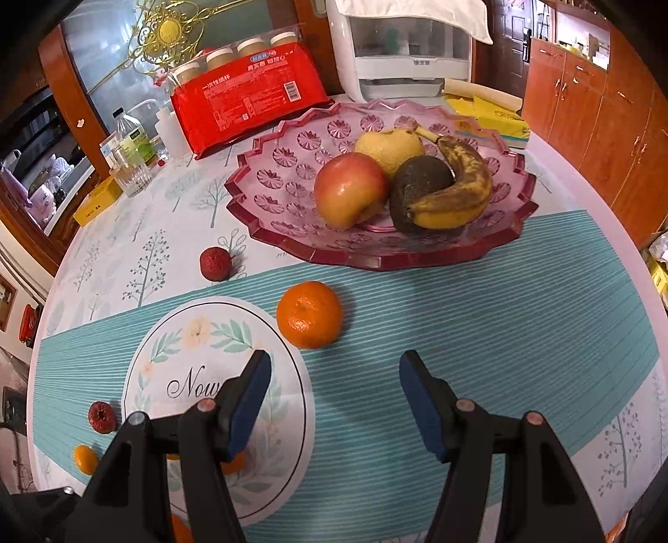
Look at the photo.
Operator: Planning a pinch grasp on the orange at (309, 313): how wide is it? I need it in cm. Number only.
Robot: 4.4
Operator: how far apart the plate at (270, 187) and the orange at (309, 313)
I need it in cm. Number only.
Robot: 13.8
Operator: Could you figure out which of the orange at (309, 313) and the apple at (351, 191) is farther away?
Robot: apple
